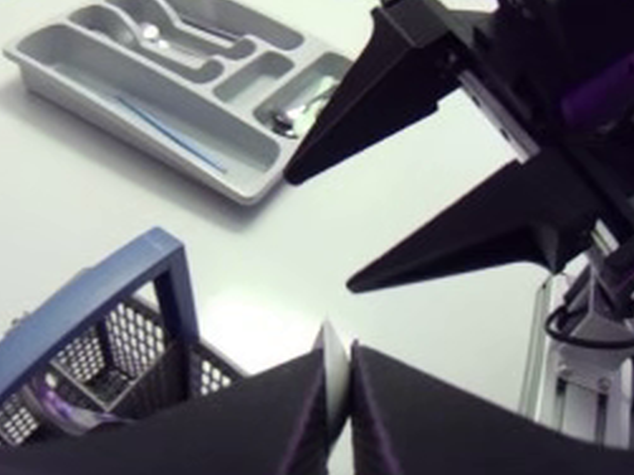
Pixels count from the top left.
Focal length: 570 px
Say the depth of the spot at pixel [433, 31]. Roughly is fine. 22 cm from the camera.
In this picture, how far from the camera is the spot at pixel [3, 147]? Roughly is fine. That's 54 cm.
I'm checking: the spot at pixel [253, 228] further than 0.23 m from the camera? Yep.
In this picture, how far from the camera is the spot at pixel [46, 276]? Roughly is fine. 45 cm from the camera.
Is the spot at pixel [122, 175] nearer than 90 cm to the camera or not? Yep.
